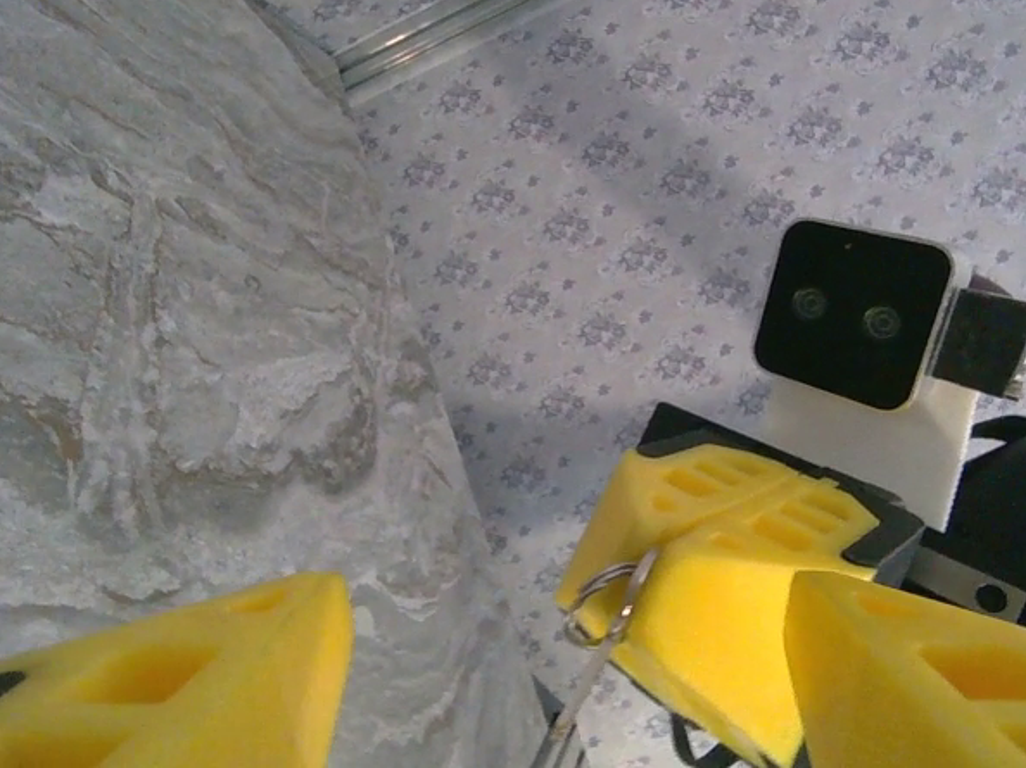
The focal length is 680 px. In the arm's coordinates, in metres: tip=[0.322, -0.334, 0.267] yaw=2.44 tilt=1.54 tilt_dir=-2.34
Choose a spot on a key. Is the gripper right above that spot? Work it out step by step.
Key: pixel (596, 622)
Going straight down, the gripper lands: left of the image
Offset right in the image ≈ 0.013 m
Offset up in the image ≈ 0.008 m
Image right, in the arm's axes = (cos(yaw), sin(yaw)) = (cos(2.44), sin(2.44)) = (-0.764, 0.645)
Image up, in the arm's axes = (-sin(yaw), cos(yaw)) = (-0.645, -0.764)
Move = offset right × image right + offset up × image up = 0.013 × (-0.764, 0.645) + 0.008 × (-0.645, -0.764) = (-0.015, 0.002) m
Target = tip + move = (0.322, -0.334) + (-0.015, 0.002) = (0.307, -0.332) m
Length of the move = √((-0.015)² + 0.002²) = 0.015 m
Lined up (within 0.02 m)? 0.015 < 0.02, so yes
